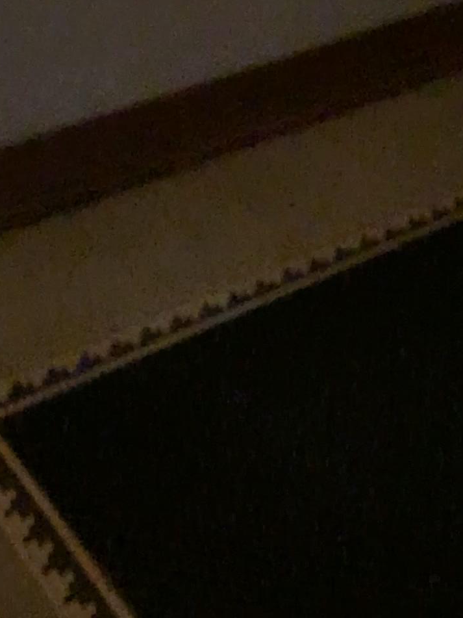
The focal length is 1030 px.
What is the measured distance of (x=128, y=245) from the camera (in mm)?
2596

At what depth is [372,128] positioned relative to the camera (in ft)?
9.99

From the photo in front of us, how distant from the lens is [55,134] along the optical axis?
2640 mm

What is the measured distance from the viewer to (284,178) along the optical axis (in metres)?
2.83

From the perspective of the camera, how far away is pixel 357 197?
2.75 m

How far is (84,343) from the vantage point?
89.7 inches

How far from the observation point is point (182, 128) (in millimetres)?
2851

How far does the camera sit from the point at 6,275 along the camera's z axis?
2.51m
